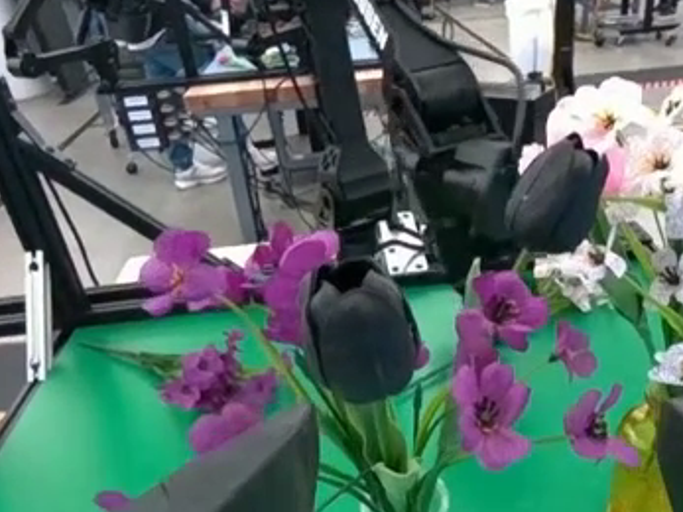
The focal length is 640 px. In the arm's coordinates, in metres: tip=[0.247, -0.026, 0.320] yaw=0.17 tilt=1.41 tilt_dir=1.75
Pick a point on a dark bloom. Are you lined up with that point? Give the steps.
Dark bloom: pixel (363, 333)
Spot straight below the gripper: below the picture
Gap right in the picture ≈ -0.028 m
Gap up in the picture ≈ 0.064 m
Picture right, in the arm's axes = (cos(yaw), sin(yaw)) = (cos(0.17), sin(0.17)) = (0.986, 0.169)
Picture up, in the arm's axes = (-sin(yaw), cos(yaw)) = (-0.169, 0.986)
Move = gap right × picture right + gap up × picture up = -0.028 × (0.986, 0.169) + 0.064 × (-0.169, 0.986) = (-0.038, 0.058) m
New position = tip + move = (0.247, -0.026) + (-0.038, 0.058) = (0.209, 0.032) m
Distance to move = √((-0.038)² + 0.058²) = 0.069 m
Lined up (within 0.02 m)? 0.069 ≥ 0.02, so no
